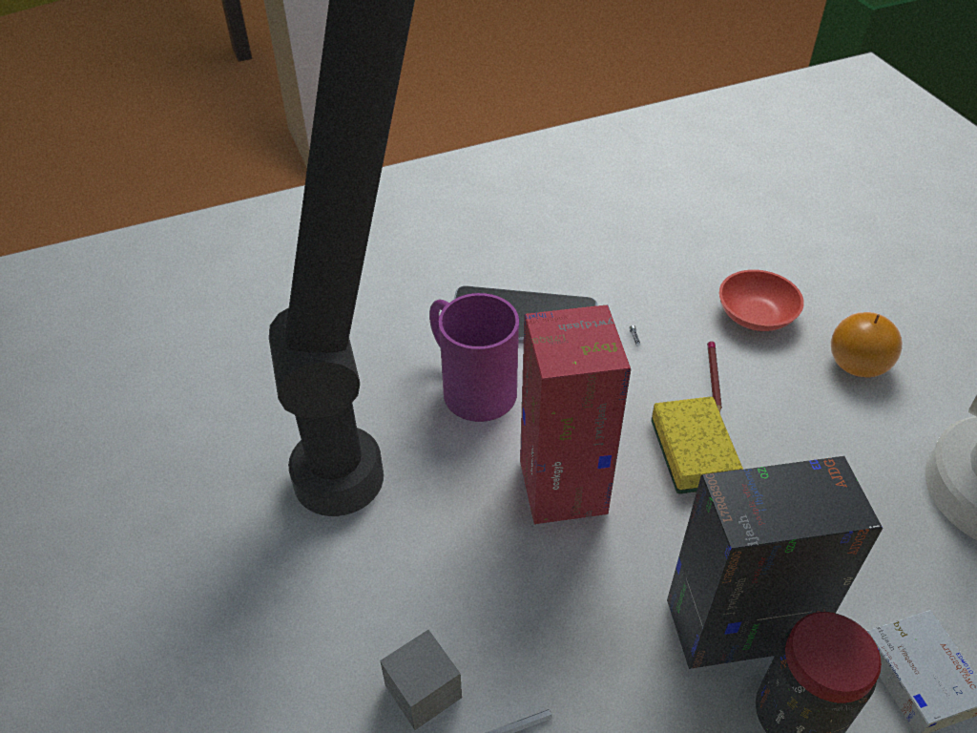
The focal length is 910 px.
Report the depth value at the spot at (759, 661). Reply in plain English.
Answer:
Depth: 70.6 centimetres.
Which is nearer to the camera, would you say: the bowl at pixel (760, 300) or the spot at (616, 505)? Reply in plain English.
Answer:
The spot at (616, 505).
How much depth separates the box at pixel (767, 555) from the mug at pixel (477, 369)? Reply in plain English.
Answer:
Just about 23.0 centimetres.
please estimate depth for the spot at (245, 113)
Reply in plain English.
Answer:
The spot at (245, 113) sits about 265.5 centimetres away.
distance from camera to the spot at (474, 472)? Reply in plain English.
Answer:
Maybe 83.3 centimetres.
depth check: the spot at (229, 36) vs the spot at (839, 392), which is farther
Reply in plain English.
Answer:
The spot at (229, 36) is further away.
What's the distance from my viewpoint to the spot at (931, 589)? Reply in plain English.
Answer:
Depth: 74.8 centimetres.
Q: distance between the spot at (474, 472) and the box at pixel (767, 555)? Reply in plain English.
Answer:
It comes to 31.1 centimetres.
